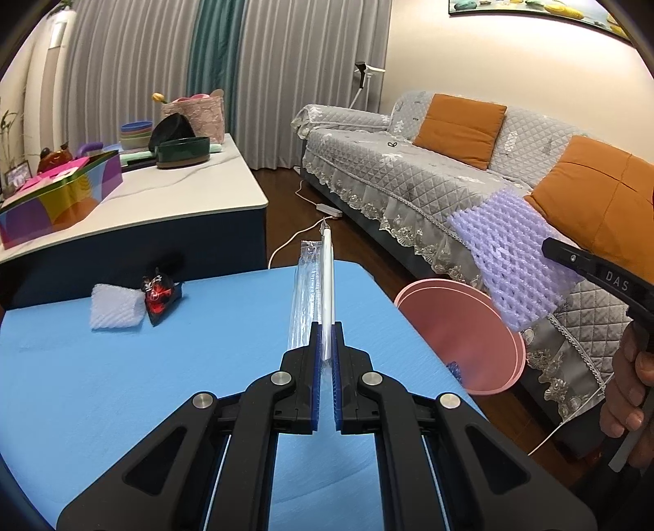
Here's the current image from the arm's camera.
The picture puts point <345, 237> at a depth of 113.9 cm.
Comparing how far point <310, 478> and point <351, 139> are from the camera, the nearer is point <310, 478>.
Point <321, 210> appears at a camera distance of 133.4 cm.
